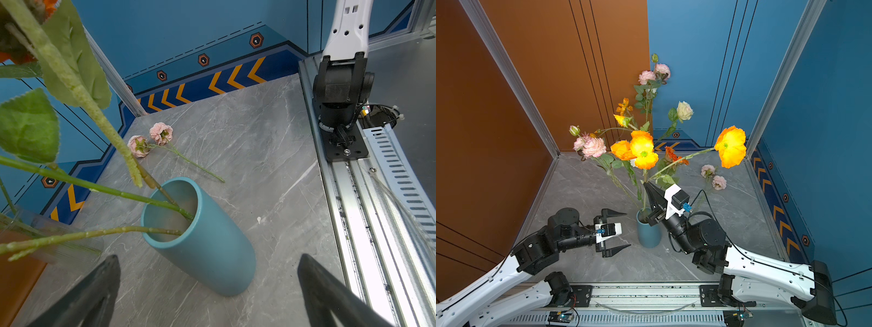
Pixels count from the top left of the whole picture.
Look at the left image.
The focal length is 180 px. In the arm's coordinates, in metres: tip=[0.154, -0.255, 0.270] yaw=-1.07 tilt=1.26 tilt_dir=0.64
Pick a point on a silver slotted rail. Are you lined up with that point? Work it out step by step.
Silver slotted rail: pixel (421, 226)
Spot straight below the gripper: (276, 318)
Offset right in the picture ≈ 0.229 m
Offset up in the picture ≈ 0.089 m
Picture right, in the arm's axes = (cos(yaw), sin(yaw)) = (cos(-1.07), sin(-1.07)) = (0.480, -0.877)
Picture up, in the arm's axes = (-sin(yaw), cos(yaw)) = (0.877, 0.480)
Move = offset right × picture right + offset up × picture up = 0.229 × (0.480, -0.877) + 0.089 × (0.877, 0.480) = (0.188, -0.158) m
Target = tip + move = (0.154, -0.255) + (0.188, -0.158) = (0.342, -0.413) m
Length of the move = √(0.188² + (-0.158)²) = 0.246 m
Lined up (within 0.02 m)? 0.246 ≥ 0.02, so no
